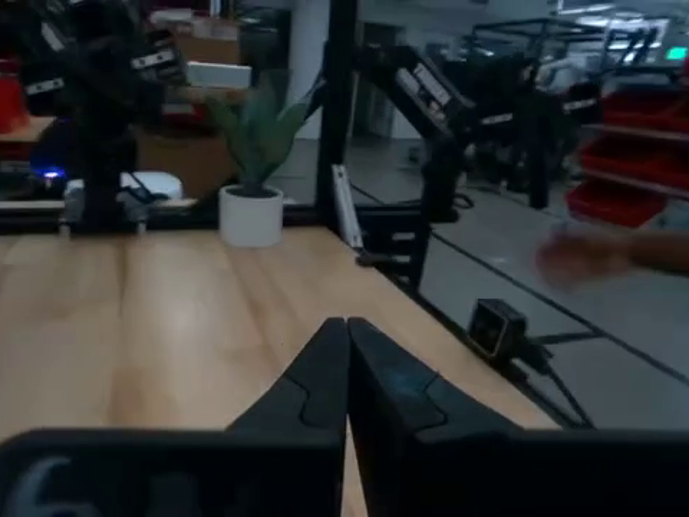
From the camera, how far is the spot at (576, 368)? In feet, please.
Roughly 7 feet.
From the camera, how far is the spot at (619, 364)? In feet, please.
Roughly 7 feet.
From the camera, how far is the spot at (251, 36)? In feet, please.
Roughly 14 feet.
From the camera, how far is the spot at (672, 85)? In feet, please.
Roughly 10 feet.
From the camera, how far is the spot at (250, 240)? In feet, please.
Roughly 2 feet.
Between the spot at (30, 35) and the spot at (48, 204), what's closest to the camera?
The spot at (30, 35).
What distance separates the spot at (576, 368) from the spot at (672, 85)? In feet, please.
Roughly 7 feet.
The spot at (48, 204) from the spot at (30, 35), distance? In feet, please.
Roughly 1 foot.
